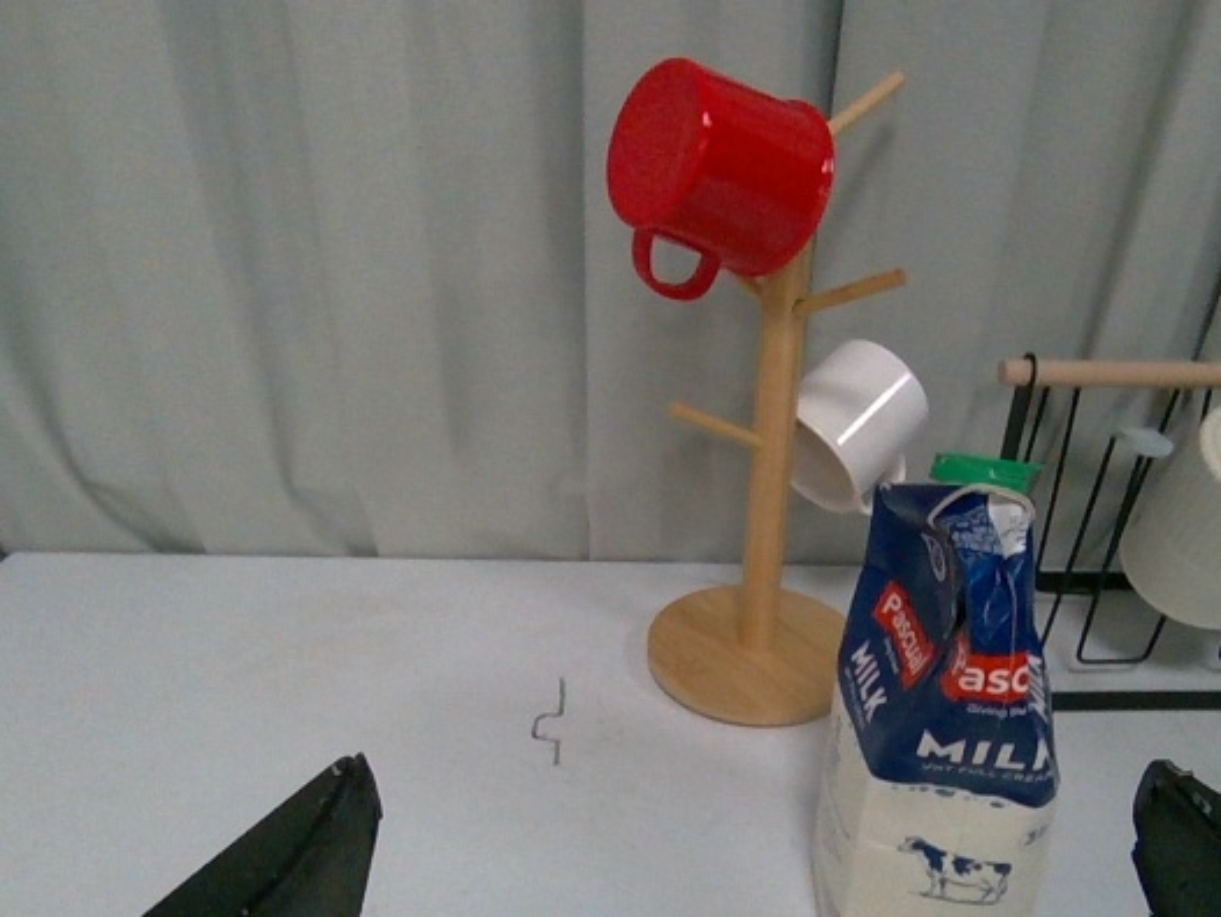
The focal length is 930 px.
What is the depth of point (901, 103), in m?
0.445
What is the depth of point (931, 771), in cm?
29.8
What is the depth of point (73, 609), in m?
0.578
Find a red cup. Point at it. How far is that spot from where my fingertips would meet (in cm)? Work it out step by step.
Where the fingertips would meet: pixel (735, 767), depth: about 10.2 cm
Red cup: pixel (718, 163), depth: about 34.8 cm
Forward = object depth - fingertip depth = 34.8 - 10.2 = 24.6 cm
Right of the fingertips: about 1.5 cm
Down from the fingertips: about -17.5 cm
Total distance = sqrt(forward^2 + right^2 + down^2) = sqrt(24.6^2 + 1.5^2 + (-17.5)^2) = 30.2 cm
